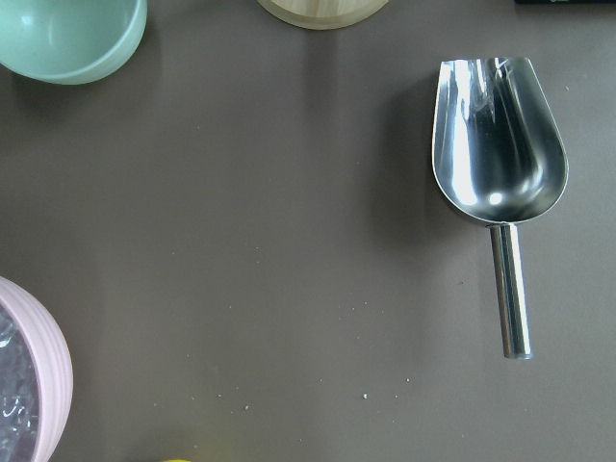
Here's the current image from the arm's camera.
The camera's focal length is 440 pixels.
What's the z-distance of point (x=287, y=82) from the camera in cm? 38.1 centimetres.
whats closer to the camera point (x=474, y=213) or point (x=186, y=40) Should be point (x=474, y=213).
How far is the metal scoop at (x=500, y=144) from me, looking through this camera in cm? Close to 34.4 centimetres.
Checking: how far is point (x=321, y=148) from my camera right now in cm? It's roughly 37.7 centimetres from the lens.
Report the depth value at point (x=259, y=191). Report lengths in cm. 37.7 centimetres, roughly.
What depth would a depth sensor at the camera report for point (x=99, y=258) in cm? Roughly 38.1 centimetres from the viewpoint.
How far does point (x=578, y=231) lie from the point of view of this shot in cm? I'd say 36.2 centimetres.
